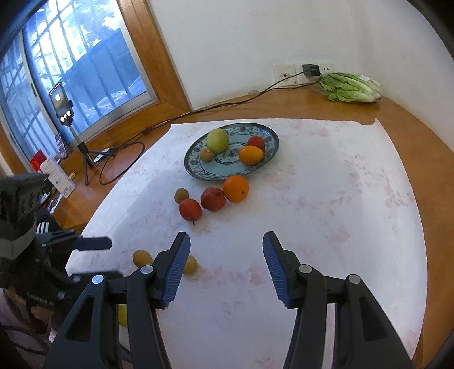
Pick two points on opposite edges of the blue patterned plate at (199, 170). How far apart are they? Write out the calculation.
True size ~ 17.6 cm
Opposite edges: (184, 161), (279, 140)
Apparent size = sqrt((279 - 184)**2 + (161 - 140)**2) = 97 px
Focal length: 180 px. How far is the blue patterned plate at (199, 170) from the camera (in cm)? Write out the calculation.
Depth = focal length * true size / apparent size = 180 * 17.6 / 97 = 32.7 cm
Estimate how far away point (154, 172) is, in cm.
35.7
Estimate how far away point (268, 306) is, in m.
0.14
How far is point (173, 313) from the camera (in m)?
0.15
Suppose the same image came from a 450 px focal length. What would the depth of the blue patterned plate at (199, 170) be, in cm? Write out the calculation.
Depth = focal length * true size / apparent size = 450 * 17.6 / 97 = 81.6 cm
